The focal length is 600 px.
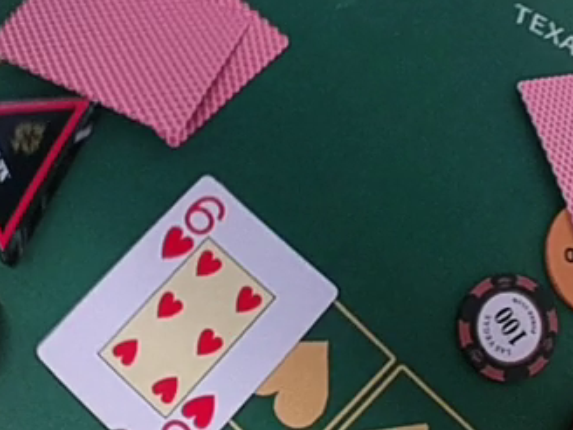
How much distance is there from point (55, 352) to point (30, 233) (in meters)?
0.042

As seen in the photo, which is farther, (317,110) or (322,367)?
(317,110)

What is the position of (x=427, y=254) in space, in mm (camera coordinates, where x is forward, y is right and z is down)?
(213, 51, 15)

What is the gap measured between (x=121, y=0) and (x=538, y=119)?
177 millimetres

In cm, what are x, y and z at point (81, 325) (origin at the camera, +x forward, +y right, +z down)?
(19.6, -7.0, 3.8)

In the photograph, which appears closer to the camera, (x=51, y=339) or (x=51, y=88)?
(x=51, y=339)

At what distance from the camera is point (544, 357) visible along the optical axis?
0.667 feet

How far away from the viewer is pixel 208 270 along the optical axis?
0.205m

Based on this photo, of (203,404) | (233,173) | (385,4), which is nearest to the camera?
(203,404)

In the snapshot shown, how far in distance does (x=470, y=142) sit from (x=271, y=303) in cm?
9.9

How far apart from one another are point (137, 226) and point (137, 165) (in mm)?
23

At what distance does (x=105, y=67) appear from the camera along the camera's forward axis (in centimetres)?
21.3

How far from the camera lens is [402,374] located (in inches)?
7.92

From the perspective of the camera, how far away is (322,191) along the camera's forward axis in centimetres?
21.6

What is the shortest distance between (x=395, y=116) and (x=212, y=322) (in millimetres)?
104

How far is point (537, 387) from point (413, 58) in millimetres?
138

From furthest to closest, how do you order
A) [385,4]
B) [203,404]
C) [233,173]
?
1. [385,4]
2. [233,173]
3. [203,404]

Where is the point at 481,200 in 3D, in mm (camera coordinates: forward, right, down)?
(221, 74, -5)

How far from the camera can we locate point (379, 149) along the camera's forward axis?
223mm

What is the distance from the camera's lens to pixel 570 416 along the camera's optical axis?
0.201 metres

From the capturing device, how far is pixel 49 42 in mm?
213

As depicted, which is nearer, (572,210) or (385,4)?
(572,210)

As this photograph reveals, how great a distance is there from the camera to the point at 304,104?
0.225 m
